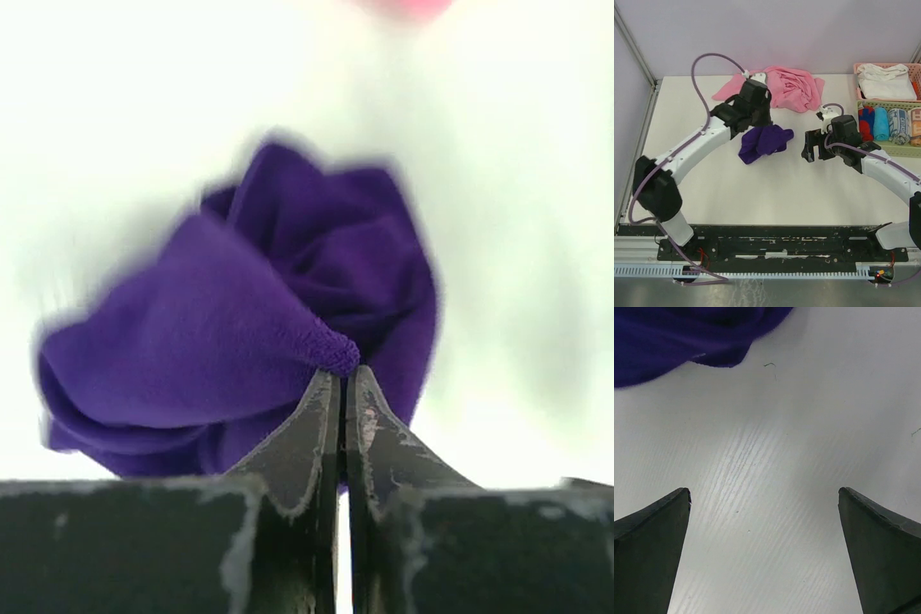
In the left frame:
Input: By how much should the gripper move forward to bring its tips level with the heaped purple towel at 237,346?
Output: 1.2 inches
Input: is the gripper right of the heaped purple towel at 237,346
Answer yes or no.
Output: Yes
